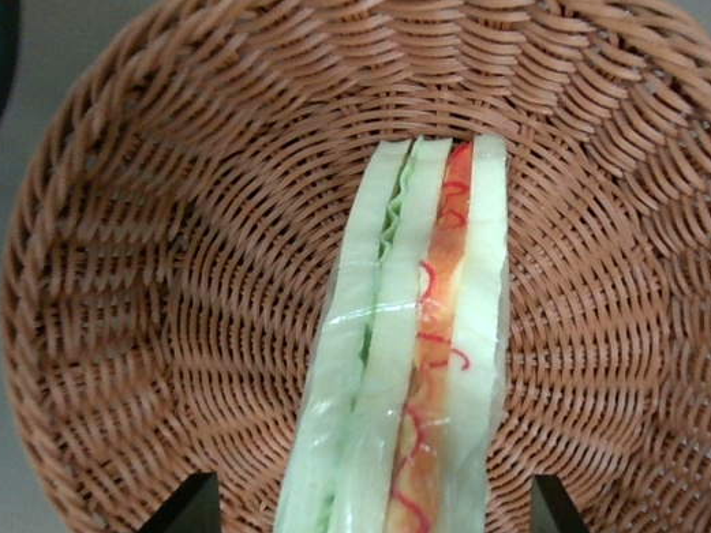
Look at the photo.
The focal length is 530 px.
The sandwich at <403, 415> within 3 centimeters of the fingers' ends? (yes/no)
no
